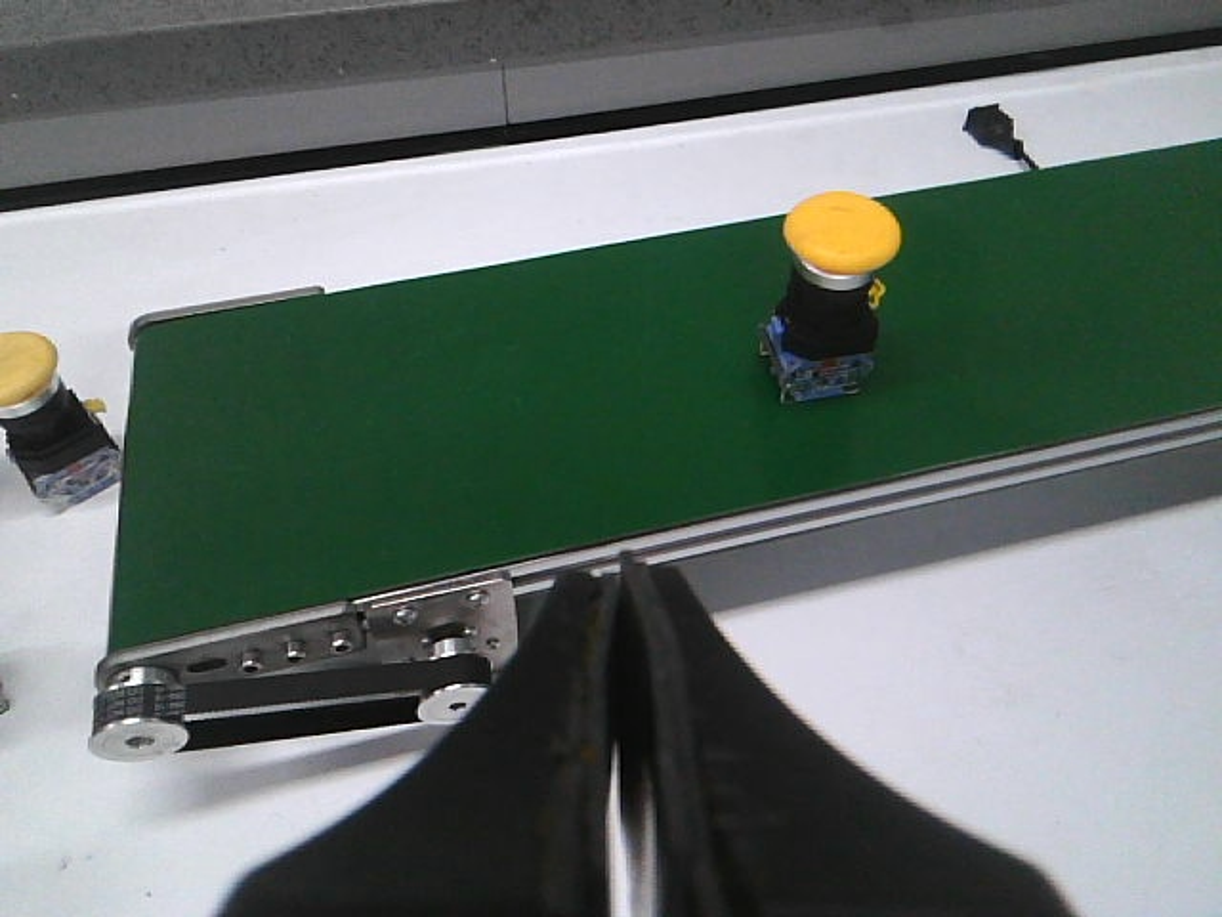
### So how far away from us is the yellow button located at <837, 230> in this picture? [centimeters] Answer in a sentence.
The yellow button located at <837, 230> is at a depth of 32.3 centimeters.

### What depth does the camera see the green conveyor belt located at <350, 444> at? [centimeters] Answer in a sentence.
The green conveyor belt located at <350, 444> sits 35.2 centimeters from the camera.

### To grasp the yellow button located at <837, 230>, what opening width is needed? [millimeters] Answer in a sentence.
The yellow button located at <837, 230> has a width of 39 millimeters.

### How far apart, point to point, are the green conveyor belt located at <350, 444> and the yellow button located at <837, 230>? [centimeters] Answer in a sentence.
The straight-line distance between the green conveyor belt located at <350, 444> and the yellow button located at <837, 230> is 19.2 centimeters.

